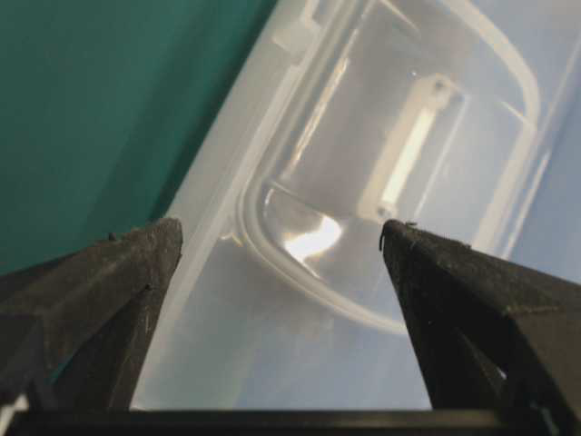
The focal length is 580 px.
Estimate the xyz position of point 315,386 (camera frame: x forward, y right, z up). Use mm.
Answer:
(260, 16, -78)

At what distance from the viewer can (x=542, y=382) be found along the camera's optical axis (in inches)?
3.42

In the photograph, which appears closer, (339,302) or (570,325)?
(570,325)

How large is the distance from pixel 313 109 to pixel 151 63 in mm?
75

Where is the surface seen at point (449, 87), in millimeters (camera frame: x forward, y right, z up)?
(288, 85, 63)

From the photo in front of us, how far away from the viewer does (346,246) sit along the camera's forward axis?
0.265 meters

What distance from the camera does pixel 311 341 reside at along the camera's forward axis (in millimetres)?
259

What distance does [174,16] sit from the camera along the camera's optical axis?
0.728 feet

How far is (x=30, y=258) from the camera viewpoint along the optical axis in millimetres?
205

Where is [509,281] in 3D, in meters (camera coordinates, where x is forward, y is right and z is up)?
(0.108, 0.043, -0.013)

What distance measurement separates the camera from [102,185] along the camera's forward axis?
0.704 feet

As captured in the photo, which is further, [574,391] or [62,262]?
[62,262]

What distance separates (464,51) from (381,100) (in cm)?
5.4

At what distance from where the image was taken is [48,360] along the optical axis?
0.092 metres

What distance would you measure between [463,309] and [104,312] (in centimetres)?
7.0

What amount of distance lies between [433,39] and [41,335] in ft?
0.807

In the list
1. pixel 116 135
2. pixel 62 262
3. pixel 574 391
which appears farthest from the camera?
pixel 116 135

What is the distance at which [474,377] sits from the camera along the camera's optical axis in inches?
4.95

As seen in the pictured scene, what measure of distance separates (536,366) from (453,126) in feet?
0.709

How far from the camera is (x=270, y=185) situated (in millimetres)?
252

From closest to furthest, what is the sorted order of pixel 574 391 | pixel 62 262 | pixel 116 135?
pixel 574 391
pixel 62 262
pixel 116 135

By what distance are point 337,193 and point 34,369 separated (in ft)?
0.617

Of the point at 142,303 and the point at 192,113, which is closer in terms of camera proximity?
the point at 142,303
